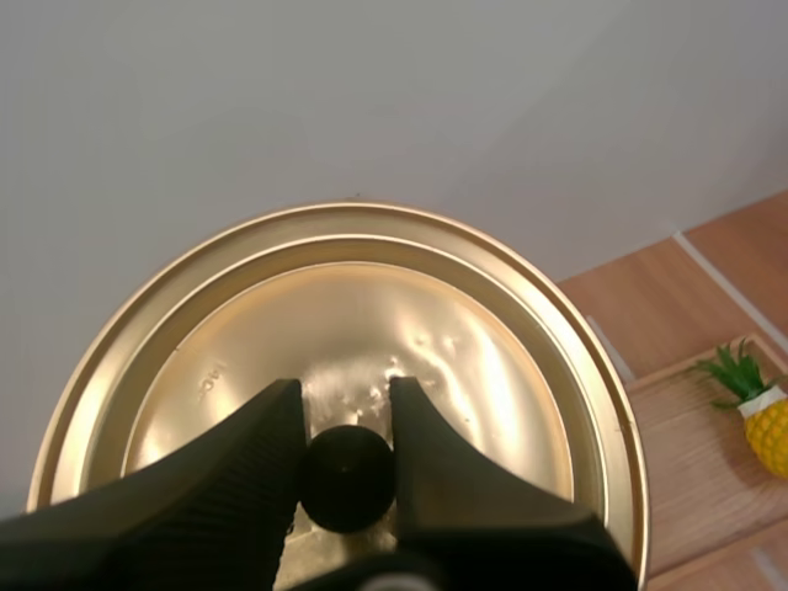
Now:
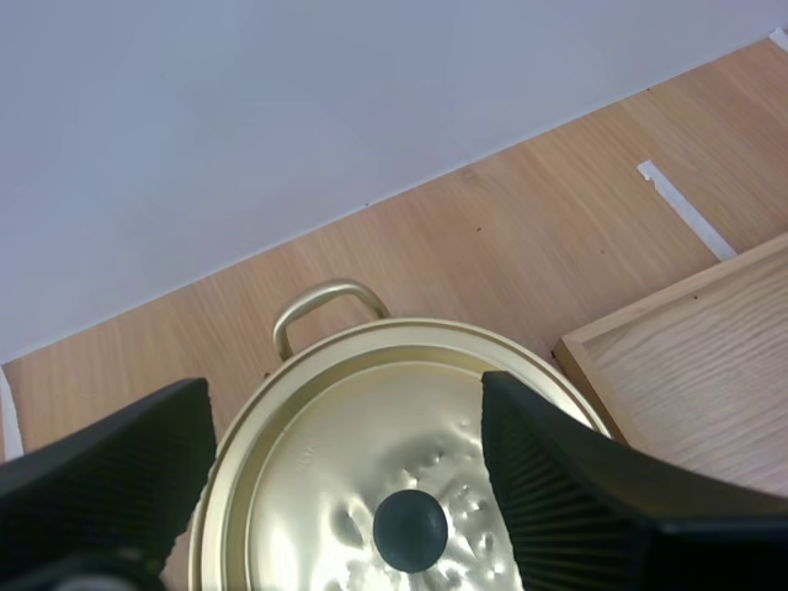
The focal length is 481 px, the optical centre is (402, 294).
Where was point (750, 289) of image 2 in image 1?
[640, 404]
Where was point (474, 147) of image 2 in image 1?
hidden
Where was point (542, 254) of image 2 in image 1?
hidden
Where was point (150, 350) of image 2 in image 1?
hidden
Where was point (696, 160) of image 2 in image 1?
[619, 318]
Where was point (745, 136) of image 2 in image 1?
[651, 303]
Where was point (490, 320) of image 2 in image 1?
hidden
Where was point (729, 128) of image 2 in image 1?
[641, 297]
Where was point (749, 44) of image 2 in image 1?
[659, 240]
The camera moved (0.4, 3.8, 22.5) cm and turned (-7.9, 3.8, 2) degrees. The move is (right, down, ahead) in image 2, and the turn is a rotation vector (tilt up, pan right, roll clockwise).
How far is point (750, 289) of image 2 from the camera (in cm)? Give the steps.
In image 1: (640, 404)
Lens distortion: small
With the camera's turn undone = (640, 404) rotated by (7.9, -3.8, -2) degrees = (600, 326)
Shift in x = 600 - 750 = -150 px
Pixels from centre = 600 - 402 = 198 px
Depth = (focal length * move right - pixels from centre * move ahead) / shift = (481 * 0.4 - 198 * 22.5) / (-150) = (192.4 - 4455) / (-150) = -4262.6 / (-150) = 28.4 cm
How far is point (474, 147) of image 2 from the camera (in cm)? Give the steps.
In image 1: hidden, so can't triangulate
Depth ~ 34.2 cm
